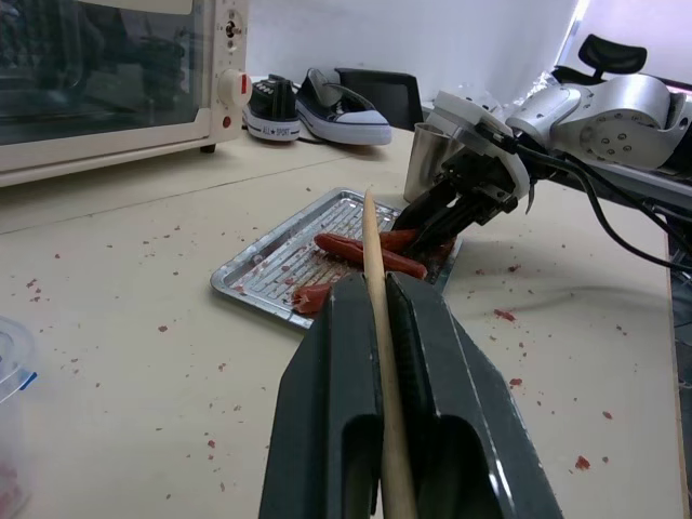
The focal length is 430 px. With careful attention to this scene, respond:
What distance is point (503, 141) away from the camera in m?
0.325

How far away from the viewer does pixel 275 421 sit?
0.208ft

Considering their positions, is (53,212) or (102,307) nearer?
(102,307)

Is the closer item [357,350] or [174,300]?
[357,350]

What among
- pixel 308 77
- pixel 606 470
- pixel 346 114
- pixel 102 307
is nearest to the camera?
pixel 606 470

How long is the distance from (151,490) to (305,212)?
26.8 centimetres

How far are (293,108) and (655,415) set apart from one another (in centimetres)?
54.4

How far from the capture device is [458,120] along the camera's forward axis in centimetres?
33.2

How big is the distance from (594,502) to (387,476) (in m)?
0.174

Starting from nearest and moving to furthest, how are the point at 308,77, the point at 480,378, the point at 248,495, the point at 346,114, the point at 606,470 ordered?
the point at 480,378 → the point at 248,495 → the point at 606,470 → the point at 346,114 → the point at 308,77

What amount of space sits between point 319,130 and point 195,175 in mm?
291

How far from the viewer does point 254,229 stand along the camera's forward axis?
0.365 meters

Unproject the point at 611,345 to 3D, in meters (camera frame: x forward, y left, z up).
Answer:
(0.303, -0.191, -0.059)

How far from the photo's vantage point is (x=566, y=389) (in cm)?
25.2

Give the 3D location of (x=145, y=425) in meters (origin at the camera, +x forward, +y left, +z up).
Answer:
(0.185, 0.085, -0.070)

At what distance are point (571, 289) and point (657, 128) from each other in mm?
140

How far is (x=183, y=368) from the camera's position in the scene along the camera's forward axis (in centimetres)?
21.7

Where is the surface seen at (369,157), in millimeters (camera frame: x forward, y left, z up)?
(650, -40, 160)

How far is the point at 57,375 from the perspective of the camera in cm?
19.9

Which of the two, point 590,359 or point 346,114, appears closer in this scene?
point 590,359

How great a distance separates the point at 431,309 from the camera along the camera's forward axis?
0.077 m

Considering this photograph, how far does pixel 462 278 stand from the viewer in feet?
1.155

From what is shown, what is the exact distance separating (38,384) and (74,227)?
6.21 inches
